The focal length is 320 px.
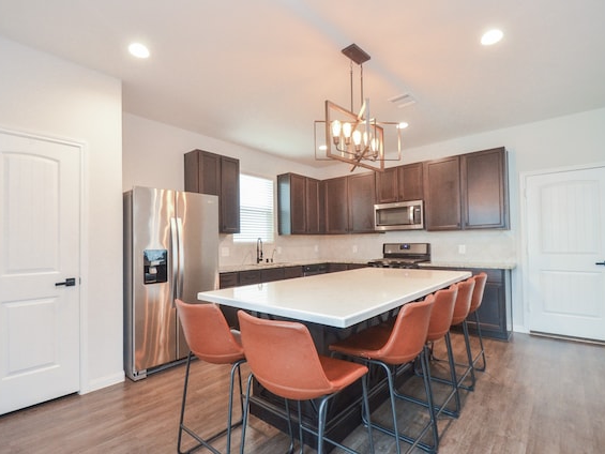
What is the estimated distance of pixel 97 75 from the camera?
2.75 metres

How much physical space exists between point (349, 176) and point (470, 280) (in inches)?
134

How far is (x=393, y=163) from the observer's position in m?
5.36

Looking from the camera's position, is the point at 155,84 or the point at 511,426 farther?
the point at 155,84

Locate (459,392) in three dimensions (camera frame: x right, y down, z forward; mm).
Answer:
(1256, 1323, 2603)

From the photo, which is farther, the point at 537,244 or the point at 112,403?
the point at 537,244

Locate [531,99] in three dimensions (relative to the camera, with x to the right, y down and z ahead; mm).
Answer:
(2439, -1366, 3491)

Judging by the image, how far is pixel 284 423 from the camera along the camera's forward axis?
6.68ft

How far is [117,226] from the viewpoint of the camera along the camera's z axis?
2852 millimetres

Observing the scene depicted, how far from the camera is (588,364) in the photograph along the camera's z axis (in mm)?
3179

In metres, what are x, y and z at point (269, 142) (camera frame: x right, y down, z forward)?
(-0.50, -1.26, 4.80)

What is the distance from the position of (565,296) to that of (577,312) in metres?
0.21

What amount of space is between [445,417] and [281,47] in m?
2.95

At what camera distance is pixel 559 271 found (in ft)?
13.4

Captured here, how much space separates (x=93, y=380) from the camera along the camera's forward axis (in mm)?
2659

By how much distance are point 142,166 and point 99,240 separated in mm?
1292

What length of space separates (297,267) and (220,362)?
124 inches

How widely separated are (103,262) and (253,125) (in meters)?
2.36

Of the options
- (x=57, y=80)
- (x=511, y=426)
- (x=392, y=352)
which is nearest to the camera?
(x=392, y=352)

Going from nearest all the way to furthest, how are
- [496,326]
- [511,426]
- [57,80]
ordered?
[511,426], [57,80], [496,326]

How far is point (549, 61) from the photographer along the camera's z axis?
2.76 meters

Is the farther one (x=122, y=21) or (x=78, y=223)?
(x=78, y=223)

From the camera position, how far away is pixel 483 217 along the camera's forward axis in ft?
14.1
